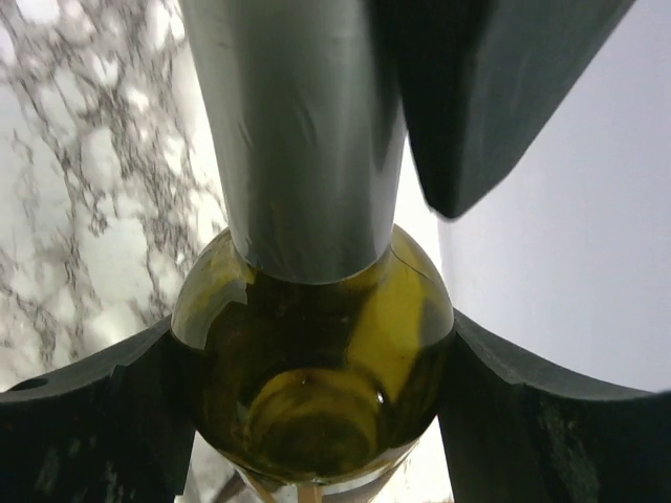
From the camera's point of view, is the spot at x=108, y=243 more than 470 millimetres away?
No.
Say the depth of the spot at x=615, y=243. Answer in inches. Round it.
15 inches.
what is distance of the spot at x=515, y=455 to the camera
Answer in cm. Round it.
7 centimetres.
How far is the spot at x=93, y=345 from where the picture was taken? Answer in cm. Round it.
27 centimetres.
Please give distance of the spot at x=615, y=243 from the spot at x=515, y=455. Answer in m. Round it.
0.40 metres.
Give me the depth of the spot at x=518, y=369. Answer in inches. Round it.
3 inches.
